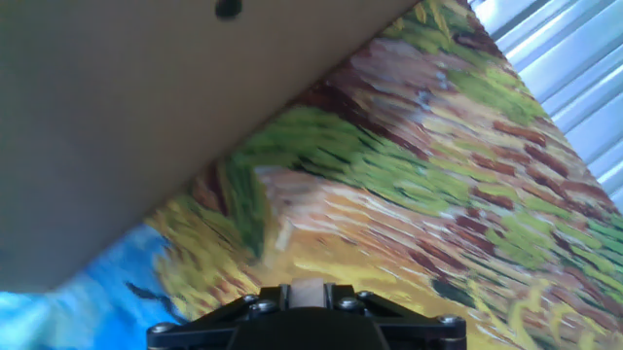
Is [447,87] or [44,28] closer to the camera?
[44,28]

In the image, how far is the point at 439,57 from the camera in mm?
455

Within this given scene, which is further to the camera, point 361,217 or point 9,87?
point 361,217

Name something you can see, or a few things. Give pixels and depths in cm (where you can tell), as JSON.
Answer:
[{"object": "tiny pale tan block", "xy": [311, 289]}, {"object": "board", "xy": [145, 116], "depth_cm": 36.4}]

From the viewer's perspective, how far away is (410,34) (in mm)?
453

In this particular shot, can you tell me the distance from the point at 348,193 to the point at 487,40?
213mm

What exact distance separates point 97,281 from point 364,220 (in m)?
0.297

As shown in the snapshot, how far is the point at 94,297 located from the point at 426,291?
359mm

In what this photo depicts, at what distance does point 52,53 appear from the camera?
0.925 feet

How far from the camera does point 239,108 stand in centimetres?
42.5

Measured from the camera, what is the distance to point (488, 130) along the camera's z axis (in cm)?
45.8

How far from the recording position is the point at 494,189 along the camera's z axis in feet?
1.508

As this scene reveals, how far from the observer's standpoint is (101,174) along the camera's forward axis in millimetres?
386

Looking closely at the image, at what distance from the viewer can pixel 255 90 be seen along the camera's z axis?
418mm

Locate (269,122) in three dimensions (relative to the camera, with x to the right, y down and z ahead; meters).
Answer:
(-0.048, -0.050, 0.462)

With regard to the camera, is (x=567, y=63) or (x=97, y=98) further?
(x=567, y=63)

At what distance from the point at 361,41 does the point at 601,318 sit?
0.382 meters

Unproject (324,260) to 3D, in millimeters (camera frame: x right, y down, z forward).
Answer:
(11, 96, 470)
